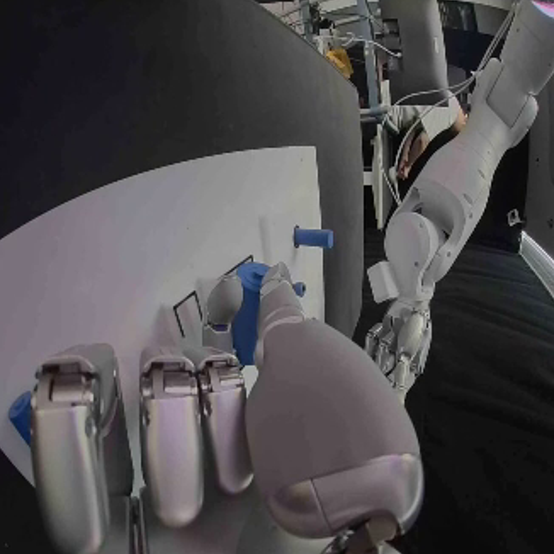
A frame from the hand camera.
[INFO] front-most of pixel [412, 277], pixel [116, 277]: Pixel [116, 277]
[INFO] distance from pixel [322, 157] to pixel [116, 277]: 32.9 cm
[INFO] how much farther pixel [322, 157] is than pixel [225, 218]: 17.5 cm
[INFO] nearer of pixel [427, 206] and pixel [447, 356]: Pixel [427, 206]
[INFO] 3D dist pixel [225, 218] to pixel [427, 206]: 32.7 cm
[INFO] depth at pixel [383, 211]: 155.3 cm
